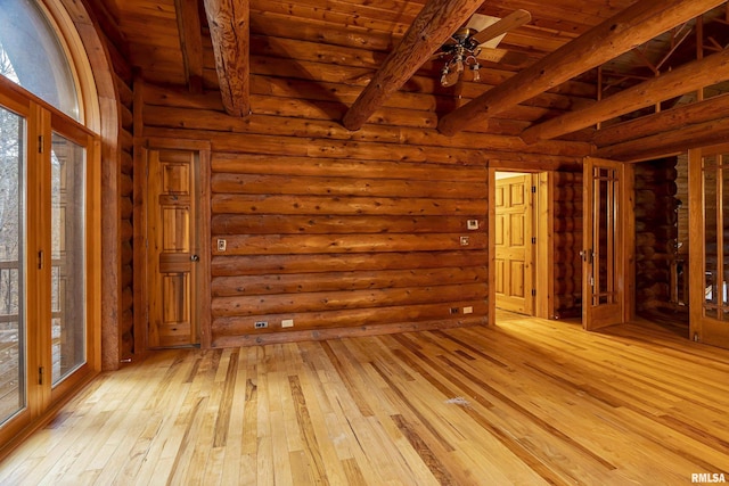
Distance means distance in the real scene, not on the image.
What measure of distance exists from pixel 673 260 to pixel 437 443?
5690 mm

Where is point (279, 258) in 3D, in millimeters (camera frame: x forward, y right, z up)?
(4074, -986, -185)

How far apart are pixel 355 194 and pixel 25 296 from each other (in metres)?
3.06

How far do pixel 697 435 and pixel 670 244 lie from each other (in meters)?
4.69

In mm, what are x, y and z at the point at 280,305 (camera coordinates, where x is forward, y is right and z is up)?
(4070, -972, -727)

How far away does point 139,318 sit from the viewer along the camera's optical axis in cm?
365

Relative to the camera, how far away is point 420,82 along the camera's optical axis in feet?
14.9

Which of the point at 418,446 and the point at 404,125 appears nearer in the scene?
the point at 418,446

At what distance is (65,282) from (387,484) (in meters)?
2.86

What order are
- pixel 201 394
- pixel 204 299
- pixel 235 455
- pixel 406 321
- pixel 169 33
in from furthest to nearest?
pixel 406 321 > pixel 204 299 > pixel 169 33 > pixel 201 394 > pixel 235 455

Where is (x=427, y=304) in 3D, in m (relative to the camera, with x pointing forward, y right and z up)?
(4.64, 0.84, -0.81)

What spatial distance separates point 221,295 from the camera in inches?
153

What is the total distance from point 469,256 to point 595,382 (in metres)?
2.17

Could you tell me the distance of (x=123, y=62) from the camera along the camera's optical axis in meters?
3.40

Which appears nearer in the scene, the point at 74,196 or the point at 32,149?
the point at 32,149

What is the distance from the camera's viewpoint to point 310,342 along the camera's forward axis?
162 inches

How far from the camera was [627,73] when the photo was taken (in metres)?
5.04

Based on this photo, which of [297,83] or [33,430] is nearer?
[33,430]

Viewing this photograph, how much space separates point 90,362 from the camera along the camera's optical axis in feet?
10.2

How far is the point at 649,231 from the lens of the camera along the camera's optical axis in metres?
5.73

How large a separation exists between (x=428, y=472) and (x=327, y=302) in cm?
258

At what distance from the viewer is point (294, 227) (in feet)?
13.4

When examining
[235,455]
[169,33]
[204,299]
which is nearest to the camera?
[235,455]
